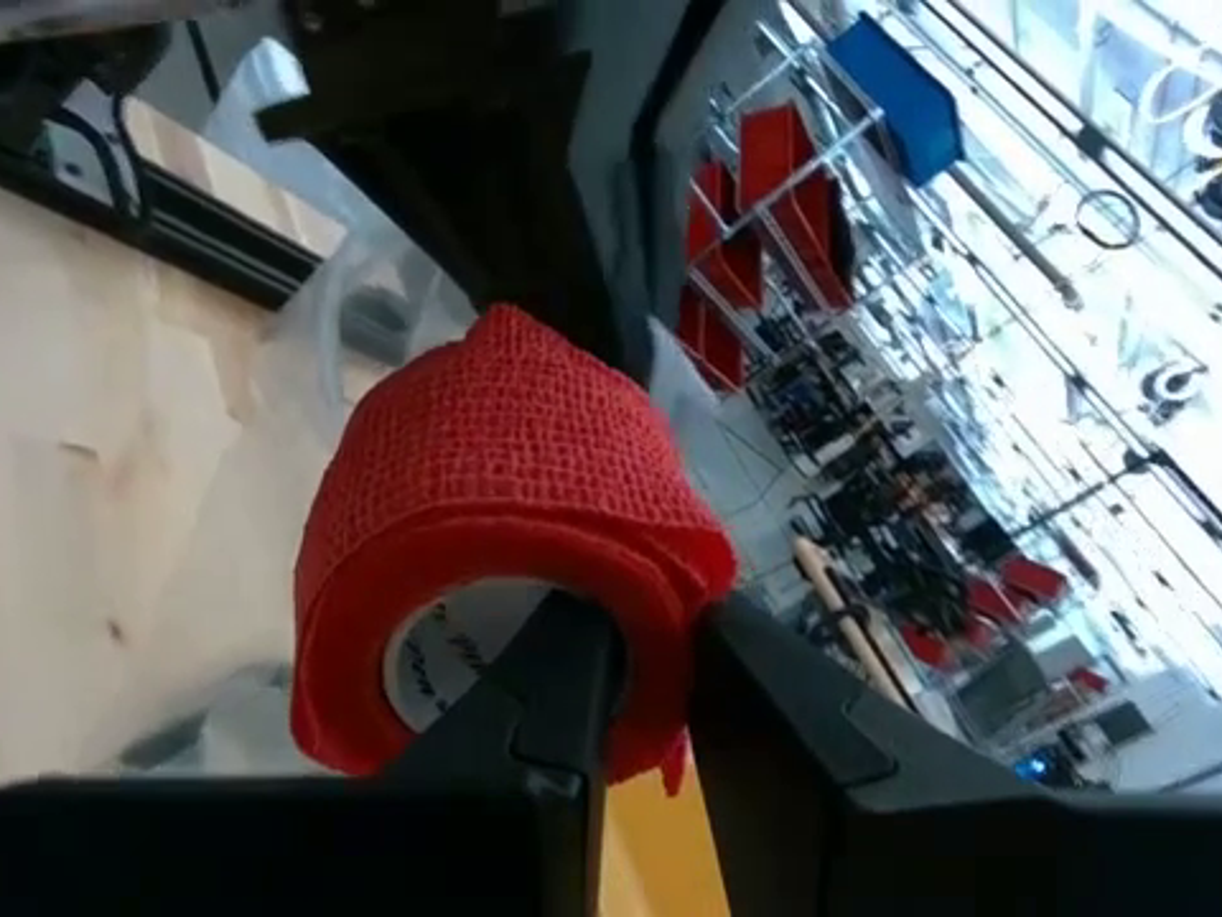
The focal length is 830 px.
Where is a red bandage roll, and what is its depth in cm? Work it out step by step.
Pixel: (502, 475)
Edge pixels: (304, 537), (729, 545)
Span in the image = √((729 − 304)² + (545 − 537)²) = 425 px
Physical span ≈ 5.2 cm
Distance = focal length × physical span ÷ span in the image = 830 × 5.2 ÷ 425 = 10.2 cm
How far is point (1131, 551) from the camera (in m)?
3.532
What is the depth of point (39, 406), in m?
0.382
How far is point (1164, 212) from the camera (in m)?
3.488
